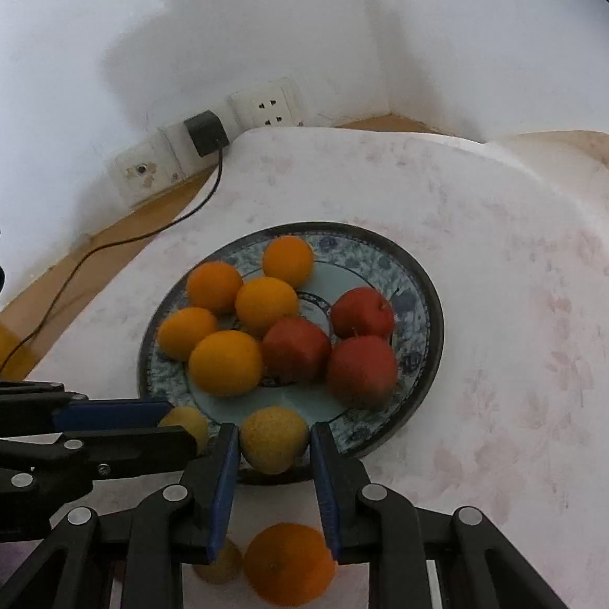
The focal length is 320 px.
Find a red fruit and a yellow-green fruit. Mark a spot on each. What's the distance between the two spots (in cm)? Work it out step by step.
Red fruit: pixel (361, 365), depth: about 12.7 cm
Yellow-green fruit: pixel (274, 433), depth: about 11.2 cm
Difference across the image: about 4.2 cm
Depth difference = 12.7 - 11.2 = 1.5 cm
Distance = sqrt(difference across the image^2 + depth difference^2) = sqrt(4.2^2 + 1.5^2) = 4.5 cm
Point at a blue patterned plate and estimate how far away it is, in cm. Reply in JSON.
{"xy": [352, 257], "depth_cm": 19.9}
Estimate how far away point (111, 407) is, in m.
0.131
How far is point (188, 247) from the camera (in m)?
0.281
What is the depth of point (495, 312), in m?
0.155
